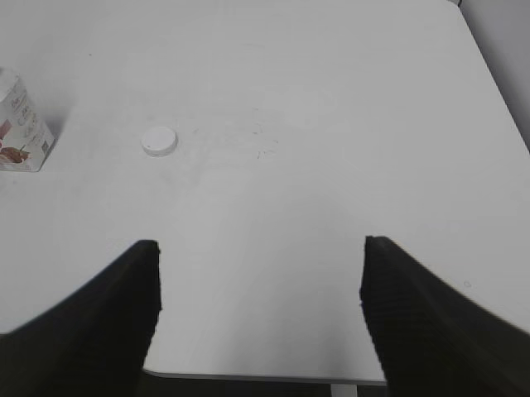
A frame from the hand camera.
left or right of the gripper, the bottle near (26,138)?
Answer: left
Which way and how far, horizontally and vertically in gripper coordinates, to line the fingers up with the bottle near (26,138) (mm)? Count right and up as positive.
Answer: (-229, -55)
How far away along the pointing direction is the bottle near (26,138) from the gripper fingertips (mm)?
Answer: 296
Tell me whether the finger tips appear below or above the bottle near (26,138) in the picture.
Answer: below
